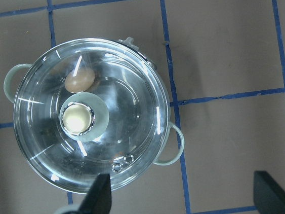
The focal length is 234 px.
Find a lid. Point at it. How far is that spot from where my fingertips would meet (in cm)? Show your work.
Where the fingertips would meet: at (180, 178), depth ≈ 16.0 cm
Lid: at (126, 102), depth ≈ 44.6 cm
Ahead = object depth - fingertip depth = 44.6 - 16.0 = 28.6 cm
Right of the fingertips ≈ -8.4 cm
Down from the fingertips ≈ -3.8 cm
Total distance = √(ahead² + right² + down²) = √(28.6² + (-8.4)² + (-3.8)²) = 30.0 cm
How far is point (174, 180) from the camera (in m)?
0.488
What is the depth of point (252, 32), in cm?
49.2
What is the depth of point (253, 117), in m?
0.488
